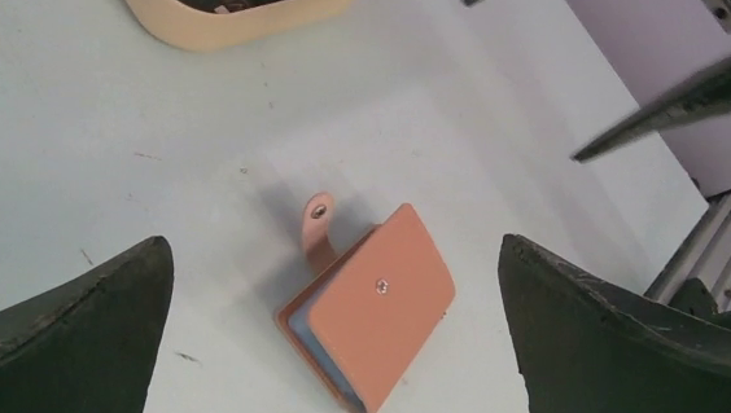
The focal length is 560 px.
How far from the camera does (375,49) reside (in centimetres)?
45.3

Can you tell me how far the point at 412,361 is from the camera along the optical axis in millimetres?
354

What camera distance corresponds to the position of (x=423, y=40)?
19.41 inches

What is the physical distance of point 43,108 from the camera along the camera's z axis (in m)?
0.287

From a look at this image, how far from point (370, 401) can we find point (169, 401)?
102 millimetres

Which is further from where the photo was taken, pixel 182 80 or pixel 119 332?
pixel 182 80

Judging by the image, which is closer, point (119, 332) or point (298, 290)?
point (119, 332)

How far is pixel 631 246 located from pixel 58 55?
1.651 feet

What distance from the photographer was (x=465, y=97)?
0.492 meters

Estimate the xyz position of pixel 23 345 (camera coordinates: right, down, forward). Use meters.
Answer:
(-0.049, 0.020, 0.078)

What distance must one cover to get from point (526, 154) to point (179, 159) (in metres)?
0.316

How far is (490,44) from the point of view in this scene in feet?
1.805

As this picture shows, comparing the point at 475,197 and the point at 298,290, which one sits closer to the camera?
the point at 298,290

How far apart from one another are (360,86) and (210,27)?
0.438ft

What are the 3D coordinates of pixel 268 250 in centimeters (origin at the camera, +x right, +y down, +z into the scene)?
(-5.7, 2.6, 32.8)

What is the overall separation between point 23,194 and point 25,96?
0.057 metres

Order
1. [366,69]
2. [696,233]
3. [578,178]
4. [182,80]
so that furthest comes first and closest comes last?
[696,233], [578,178], [366,69], [182,80]

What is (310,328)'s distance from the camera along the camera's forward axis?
0.914ft

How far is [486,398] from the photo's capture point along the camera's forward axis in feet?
1.227

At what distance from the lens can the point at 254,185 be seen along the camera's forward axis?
34.0cm

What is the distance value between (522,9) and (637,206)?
244 millimetres

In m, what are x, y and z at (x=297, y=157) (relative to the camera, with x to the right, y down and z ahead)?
(-0.045, -0.033, 0.367)

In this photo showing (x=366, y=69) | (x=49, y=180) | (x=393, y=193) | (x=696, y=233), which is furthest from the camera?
(x=696, y=233)
